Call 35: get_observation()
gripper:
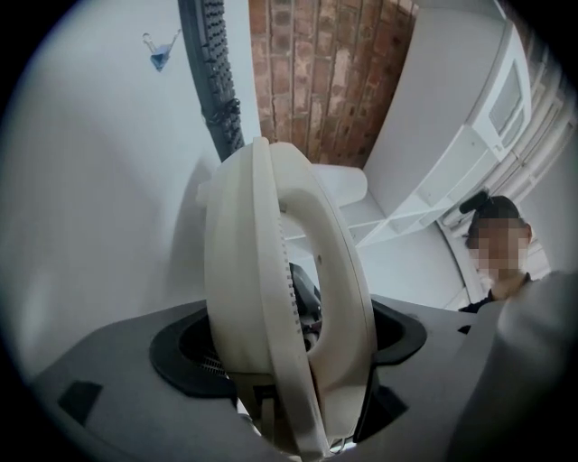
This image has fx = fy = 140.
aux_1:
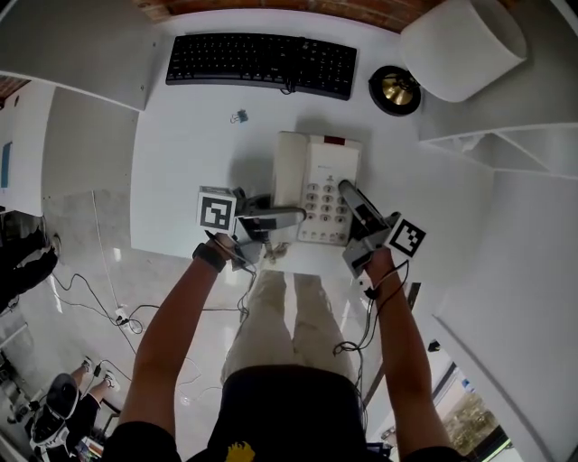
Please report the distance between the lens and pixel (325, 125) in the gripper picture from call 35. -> 16.4 inches.
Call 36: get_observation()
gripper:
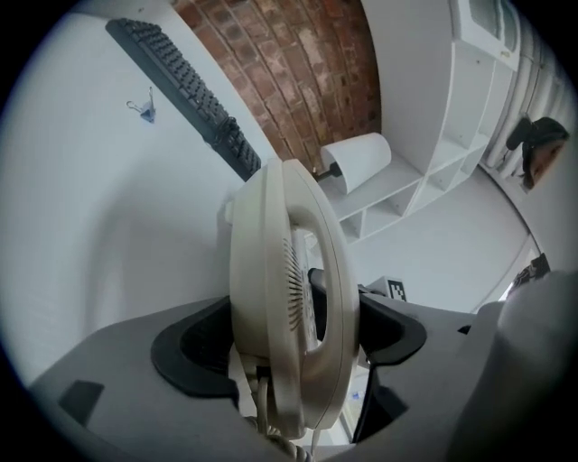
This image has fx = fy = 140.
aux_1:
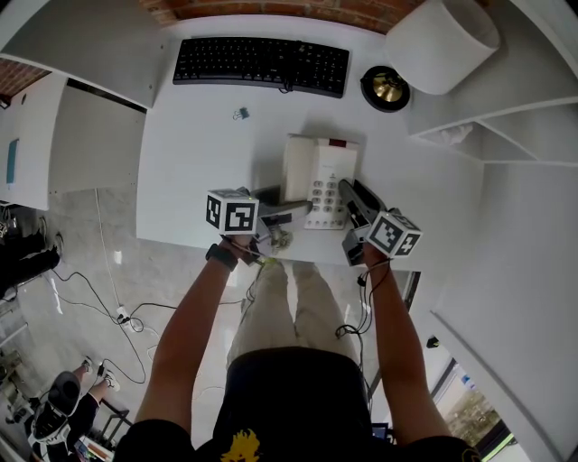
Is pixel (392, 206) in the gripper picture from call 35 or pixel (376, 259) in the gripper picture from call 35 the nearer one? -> Pixel (392, 206) in the gripper picture from call 35.
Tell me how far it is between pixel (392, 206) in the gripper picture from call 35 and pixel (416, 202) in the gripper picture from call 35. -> 9.6 inches.
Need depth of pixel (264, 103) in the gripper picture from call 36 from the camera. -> 13.0 inches.
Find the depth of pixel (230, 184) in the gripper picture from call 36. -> 8.9 inches.
